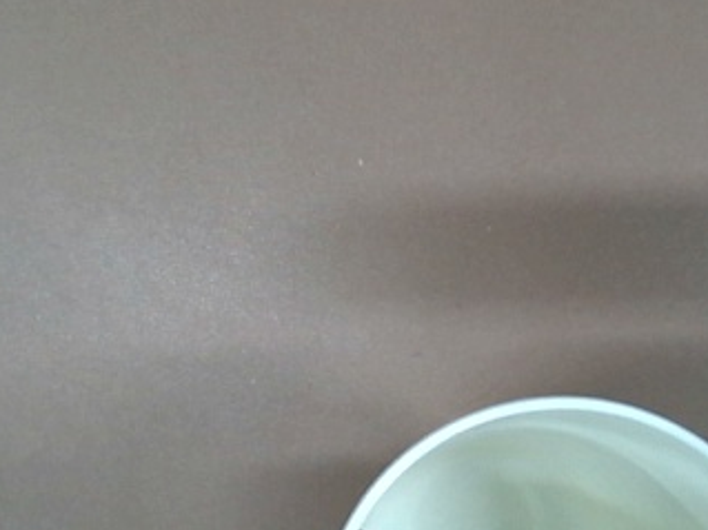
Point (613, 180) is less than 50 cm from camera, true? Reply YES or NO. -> YES
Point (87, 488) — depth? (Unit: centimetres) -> Approximately 24.4 cm
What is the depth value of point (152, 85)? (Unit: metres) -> Approximately 0.243 m
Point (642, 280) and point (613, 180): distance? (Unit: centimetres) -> Approximately 2.8 cm
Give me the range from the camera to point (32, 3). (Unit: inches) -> Approximately 9.7 in
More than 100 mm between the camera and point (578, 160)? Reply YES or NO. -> YES
